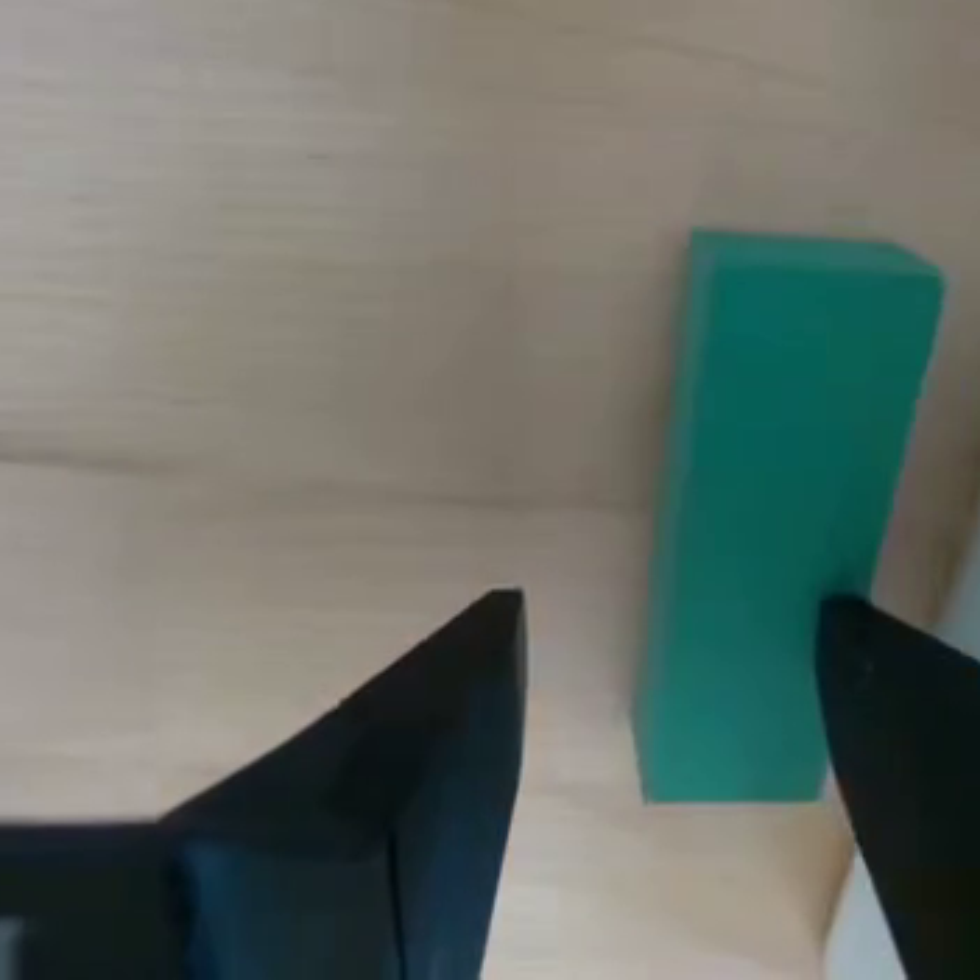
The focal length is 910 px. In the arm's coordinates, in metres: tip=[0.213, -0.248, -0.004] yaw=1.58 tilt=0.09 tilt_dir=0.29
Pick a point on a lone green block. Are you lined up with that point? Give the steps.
Lone green block: at (783, 503)
Where the gripper would land: (690, 624)
Offset right in the image ~ 0.009 m
Offset up in the image ~ 0.017 m
Image right, in the arm's axes = (cos(yaw), sin(yaw)) = (cos(1.58), sin(1.58)) = (-0.009, 1.000)
Image up, in the arm's axes = (-sin(yaw), cos(yaw)) = (-1.000, -0.009)
Move = offset right * image right + offset up * image up = 0.009 * (-0.009, 1.000) + 0.017 * (-1.000, -0.009) = (-0.017, 0.009) m
Target = tip + move = (0.213, -0.248) + (-0.017, 0.009) = (0.196, -0.239) m
Length of the move = sqrt((-0.017)**2 + 0.009**2) = 0.019 m
Lined up (within 0.02 m)? 0.019 < 0.02, so yes
